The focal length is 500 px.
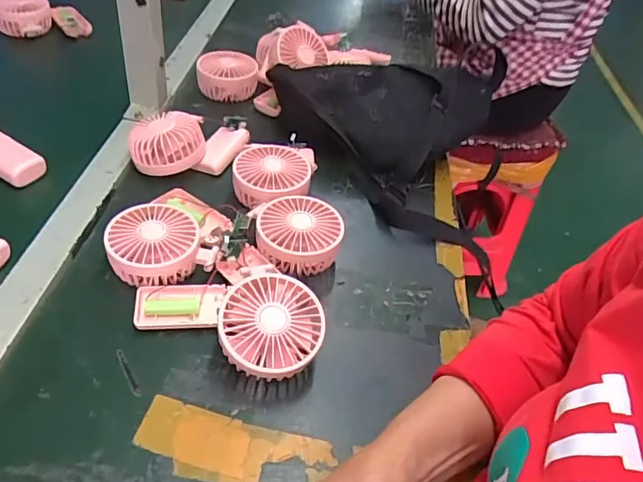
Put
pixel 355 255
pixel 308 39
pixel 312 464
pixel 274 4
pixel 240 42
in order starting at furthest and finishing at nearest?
1. pixel 274 4
2. pixel 240 42
3. pixel 308 39
4. pixel 355 255
5. pixel 312 464

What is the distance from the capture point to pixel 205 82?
709 millimetres

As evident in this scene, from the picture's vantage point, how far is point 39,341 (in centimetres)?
40.4

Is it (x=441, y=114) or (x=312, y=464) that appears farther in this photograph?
(x=441, y=114)

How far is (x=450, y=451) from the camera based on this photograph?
32.5 centimetres

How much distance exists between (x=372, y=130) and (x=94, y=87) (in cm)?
53.2

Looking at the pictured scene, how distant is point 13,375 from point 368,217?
39.0 centimetres

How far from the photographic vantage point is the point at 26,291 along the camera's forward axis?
1.415 ft

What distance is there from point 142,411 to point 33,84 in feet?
2.225

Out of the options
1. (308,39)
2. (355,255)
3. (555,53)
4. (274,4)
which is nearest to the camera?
(355,255)

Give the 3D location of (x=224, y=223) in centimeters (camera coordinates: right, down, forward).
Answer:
(-10.6, -1.9, 53.4)

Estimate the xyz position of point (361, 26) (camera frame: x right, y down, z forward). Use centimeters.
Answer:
(7.1, -39.6, 96.7)

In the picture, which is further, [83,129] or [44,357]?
[83,129]

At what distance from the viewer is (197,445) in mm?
366

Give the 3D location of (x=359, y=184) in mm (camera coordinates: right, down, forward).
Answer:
(46, -70, 634)

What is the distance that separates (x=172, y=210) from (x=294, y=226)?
4.86 inches

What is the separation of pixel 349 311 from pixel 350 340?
1.39 inches

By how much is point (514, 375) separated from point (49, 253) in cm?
42.5

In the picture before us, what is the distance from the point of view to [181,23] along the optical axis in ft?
3.140

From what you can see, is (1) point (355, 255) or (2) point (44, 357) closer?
(2) point (44, 357)

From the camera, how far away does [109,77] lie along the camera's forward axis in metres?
0.868

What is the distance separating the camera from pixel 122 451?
353mm

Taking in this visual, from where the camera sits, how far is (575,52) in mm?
1045
